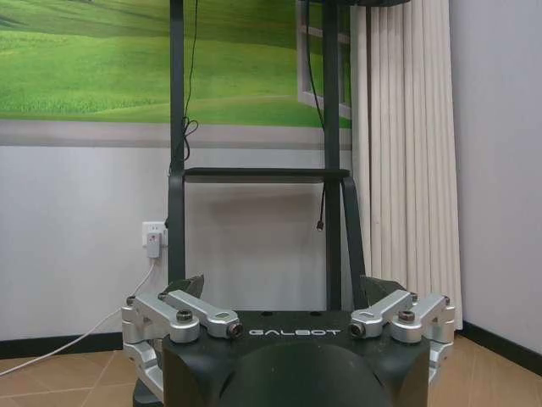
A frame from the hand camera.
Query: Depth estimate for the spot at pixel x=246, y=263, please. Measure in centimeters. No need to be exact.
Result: 119 cm
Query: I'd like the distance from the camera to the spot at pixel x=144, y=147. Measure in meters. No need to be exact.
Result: 1.13 m
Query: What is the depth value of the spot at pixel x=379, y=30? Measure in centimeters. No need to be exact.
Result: 114 cm
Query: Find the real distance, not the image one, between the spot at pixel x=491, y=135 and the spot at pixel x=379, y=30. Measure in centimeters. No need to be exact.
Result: 52 cm
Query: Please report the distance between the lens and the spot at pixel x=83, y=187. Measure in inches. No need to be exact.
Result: 43 in
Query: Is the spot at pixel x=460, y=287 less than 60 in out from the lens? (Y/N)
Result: Y
